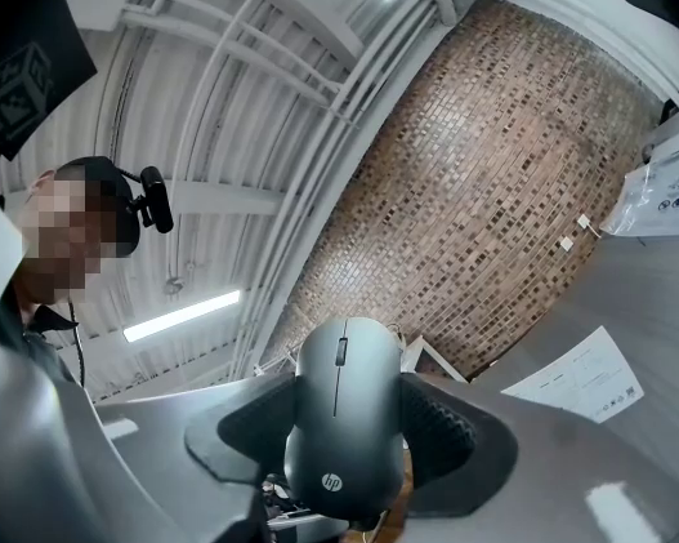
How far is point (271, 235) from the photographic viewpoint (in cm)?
206.0

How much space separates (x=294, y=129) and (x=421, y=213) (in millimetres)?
1567

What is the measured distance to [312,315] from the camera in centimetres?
266.8

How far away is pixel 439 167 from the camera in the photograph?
1.488m

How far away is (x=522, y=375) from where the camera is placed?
337 mm

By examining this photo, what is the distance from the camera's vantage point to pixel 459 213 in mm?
1467

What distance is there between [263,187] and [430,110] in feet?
6.223

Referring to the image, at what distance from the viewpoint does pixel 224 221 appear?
76.68 inches

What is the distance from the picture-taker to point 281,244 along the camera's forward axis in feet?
7.272

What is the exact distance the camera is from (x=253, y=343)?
3.642m

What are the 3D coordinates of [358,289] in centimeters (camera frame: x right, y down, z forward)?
(21.7, 20.3, 216.9)

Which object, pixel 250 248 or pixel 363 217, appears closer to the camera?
pixel 363 217

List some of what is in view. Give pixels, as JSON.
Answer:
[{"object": "dark computer mouse", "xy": [345, 391]}]

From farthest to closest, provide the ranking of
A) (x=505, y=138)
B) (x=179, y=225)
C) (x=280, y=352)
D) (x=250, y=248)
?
(x=280, y=352), (x=250, y=248), (x=179, y=225), (x=505, y=138)

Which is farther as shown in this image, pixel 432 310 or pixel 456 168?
pixel 432 310

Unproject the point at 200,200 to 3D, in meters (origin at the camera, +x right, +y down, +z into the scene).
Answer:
(-1.131, -0.580, 1.362)

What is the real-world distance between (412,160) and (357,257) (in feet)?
3.699

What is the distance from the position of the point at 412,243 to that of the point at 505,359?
1416mm
